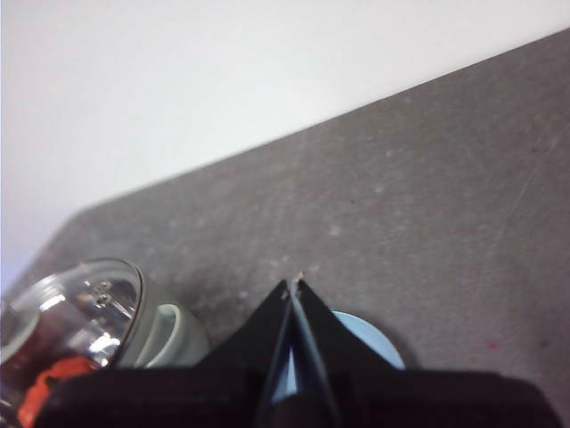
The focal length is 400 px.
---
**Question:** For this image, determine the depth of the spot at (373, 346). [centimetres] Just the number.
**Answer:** 36.5

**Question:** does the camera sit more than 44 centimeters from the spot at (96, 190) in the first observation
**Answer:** yes

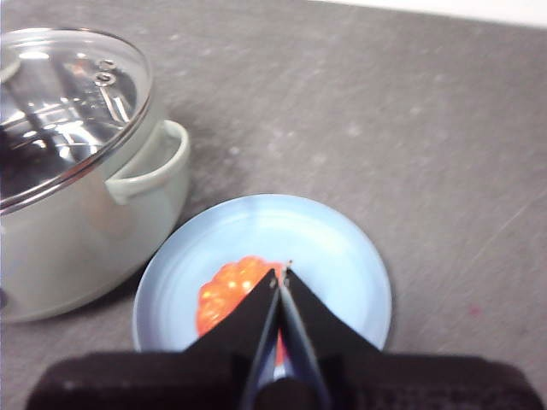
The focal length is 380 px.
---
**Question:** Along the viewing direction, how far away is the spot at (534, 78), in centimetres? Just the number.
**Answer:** 51.6

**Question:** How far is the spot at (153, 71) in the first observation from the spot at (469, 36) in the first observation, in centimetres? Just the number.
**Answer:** 57.0

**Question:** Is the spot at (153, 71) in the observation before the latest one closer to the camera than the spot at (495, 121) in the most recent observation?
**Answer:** no

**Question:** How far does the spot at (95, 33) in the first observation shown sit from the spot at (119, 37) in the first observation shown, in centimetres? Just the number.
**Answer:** 4.6

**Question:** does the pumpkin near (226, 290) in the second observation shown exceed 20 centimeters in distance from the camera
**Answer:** yes

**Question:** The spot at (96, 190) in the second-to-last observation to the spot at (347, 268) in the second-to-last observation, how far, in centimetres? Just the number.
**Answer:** 78.5

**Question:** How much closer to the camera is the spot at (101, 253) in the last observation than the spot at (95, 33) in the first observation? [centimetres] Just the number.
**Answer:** 46.2

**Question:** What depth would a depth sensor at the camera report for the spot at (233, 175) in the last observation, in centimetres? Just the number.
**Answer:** 42.5

